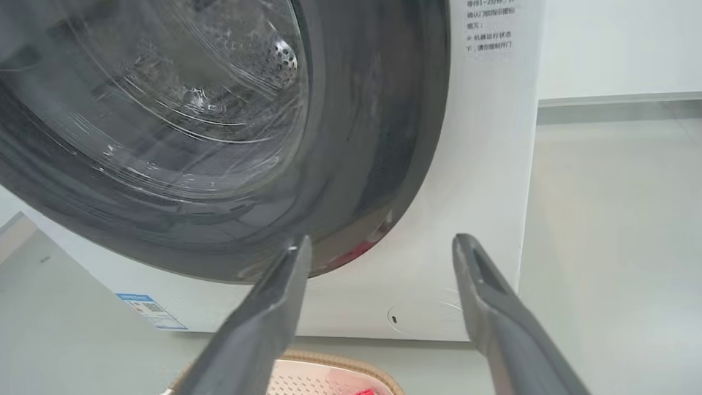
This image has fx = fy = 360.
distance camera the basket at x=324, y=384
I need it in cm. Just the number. 44.3
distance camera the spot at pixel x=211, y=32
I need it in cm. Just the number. 33.2
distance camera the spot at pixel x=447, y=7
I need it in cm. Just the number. 21.0
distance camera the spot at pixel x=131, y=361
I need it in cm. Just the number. 69.0
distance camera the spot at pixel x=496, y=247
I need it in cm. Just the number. 37.6
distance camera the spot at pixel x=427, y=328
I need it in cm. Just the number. 51.5
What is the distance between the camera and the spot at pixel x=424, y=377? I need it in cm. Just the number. 52.1
